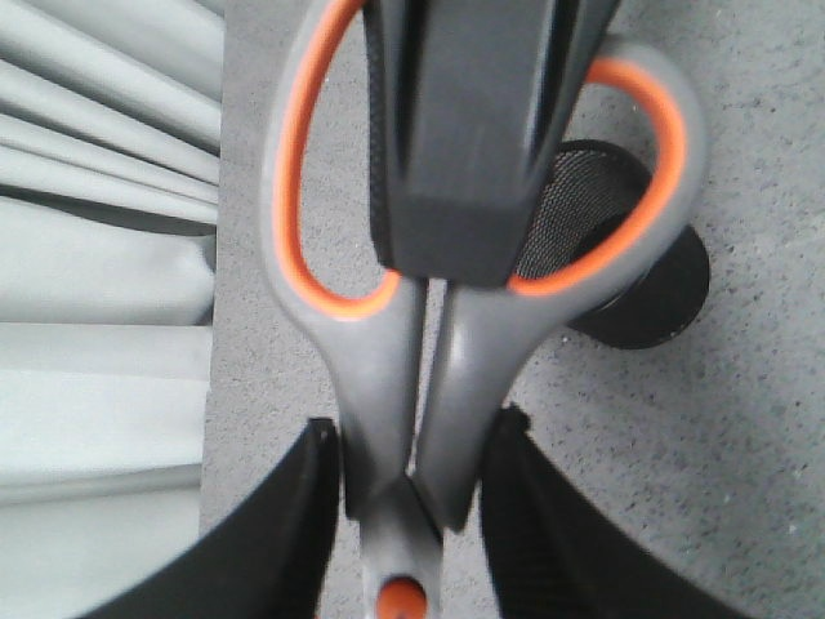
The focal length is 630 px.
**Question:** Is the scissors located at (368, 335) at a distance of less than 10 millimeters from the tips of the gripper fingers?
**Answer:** No

